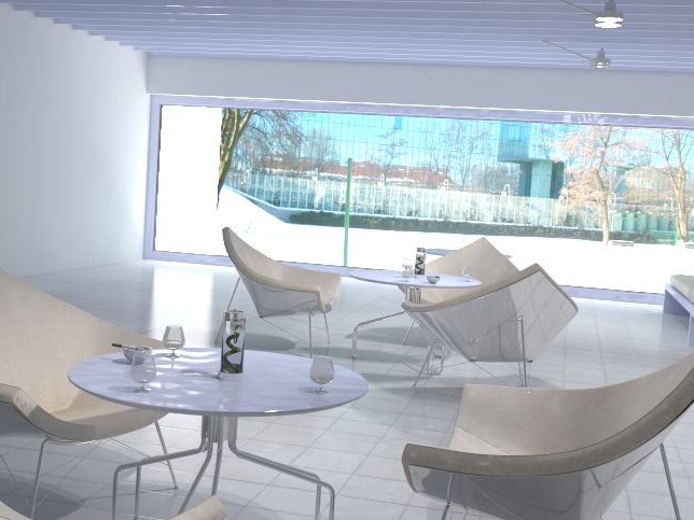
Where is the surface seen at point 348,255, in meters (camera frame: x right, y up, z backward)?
(0.02, 0.06, -12.76)

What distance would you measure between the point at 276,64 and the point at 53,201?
3.08 m

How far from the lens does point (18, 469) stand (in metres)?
3.37

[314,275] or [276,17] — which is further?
[276,17]

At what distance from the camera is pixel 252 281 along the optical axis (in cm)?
578

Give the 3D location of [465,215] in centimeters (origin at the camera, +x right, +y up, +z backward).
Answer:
(152, 57, -1237)

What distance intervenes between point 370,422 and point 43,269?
597 centimetres

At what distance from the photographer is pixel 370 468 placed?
12.1ft

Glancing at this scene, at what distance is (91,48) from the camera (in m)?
9.99

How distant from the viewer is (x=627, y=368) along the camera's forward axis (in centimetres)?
627

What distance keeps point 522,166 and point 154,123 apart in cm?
462

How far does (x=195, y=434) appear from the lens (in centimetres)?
399

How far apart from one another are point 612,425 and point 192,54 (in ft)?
30.3

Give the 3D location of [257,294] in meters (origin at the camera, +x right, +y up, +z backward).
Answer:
(-0.55, -0.21, -5.84)

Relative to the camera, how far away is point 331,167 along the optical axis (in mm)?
12728

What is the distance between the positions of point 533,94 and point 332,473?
7.52 meters

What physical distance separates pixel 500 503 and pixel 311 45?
26.2 ft

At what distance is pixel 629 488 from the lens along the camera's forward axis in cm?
367

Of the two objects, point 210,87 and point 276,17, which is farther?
point 210,87

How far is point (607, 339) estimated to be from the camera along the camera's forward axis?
7.51 m

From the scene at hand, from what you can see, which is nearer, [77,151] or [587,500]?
[587,500]

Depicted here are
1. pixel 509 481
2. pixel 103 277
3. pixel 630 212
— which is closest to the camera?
pixel 509 481

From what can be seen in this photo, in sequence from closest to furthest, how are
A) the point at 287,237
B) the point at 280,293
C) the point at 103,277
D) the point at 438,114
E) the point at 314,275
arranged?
the point at 280,293 → the point at 314,275 → the point at 103,277 → the point at 438,114 → the point at 287,237
